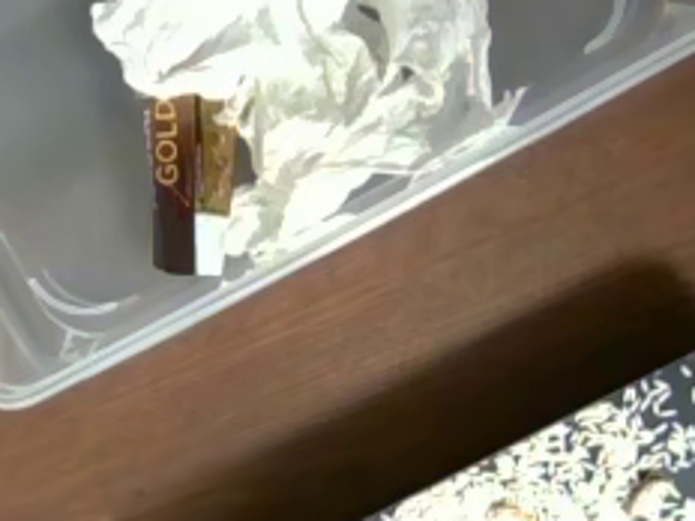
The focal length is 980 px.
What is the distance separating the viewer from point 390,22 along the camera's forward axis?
393 mm

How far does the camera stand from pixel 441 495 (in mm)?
409

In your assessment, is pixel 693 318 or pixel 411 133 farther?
pixel 693 318

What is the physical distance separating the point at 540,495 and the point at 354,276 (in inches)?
4.53

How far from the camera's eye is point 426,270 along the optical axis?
16.46 inches

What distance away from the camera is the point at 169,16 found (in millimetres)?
363

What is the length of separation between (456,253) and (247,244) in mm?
91

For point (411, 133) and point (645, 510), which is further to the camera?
point (645, 510)

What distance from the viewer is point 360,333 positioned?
0.413m

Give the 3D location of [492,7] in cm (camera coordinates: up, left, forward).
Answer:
(10.4, -5.7, 42.4)

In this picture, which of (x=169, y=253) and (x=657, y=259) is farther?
(x=657, y=259)

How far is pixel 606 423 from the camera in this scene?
420 millimetres

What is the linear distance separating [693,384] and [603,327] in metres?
0.041

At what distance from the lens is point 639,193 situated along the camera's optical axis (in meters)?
0.431

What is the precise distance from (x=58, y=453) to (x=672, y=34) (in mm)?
303

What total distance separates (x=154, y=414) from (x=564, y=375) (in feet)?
0.554

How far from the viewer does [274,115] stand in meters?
0.379

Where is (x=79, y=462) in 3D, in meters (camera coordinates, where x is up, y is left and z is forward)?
(-0.085, 0.112, 0.395)

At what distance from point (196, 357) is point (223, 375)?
14 millimetres

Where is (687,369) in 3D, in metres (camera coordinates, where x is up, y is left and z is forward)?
(-0.044, -0.132, 0.426)

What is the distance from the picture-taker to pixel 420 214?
0.419 meters
